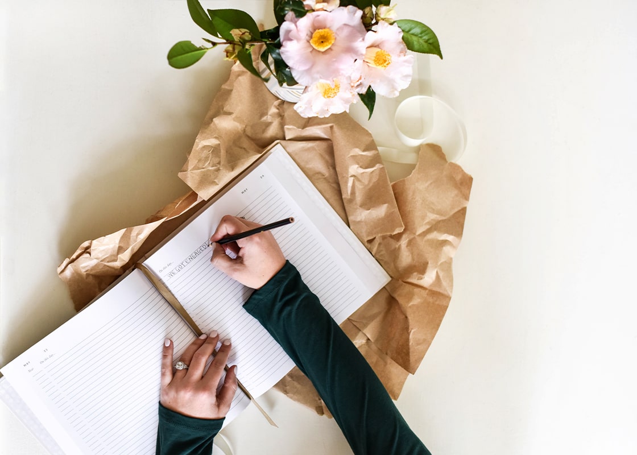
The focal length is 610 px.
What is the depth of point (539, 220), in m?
0.878
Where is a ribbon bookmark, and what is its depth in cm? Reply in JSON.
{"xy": [194, 326], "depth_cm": 80.5}
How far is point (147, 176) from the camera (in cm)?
82.1
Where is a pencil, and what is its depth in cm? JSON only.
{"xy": [255, 231], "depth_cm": 73.1}
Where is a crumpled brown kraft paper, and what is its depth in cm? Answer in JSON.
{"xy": [354, 195], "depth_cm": 82.1}
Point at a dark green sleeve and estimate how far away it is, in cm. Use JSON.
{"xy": [185, 434], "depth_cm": 75.5}
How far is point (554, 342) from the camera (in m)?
0.874
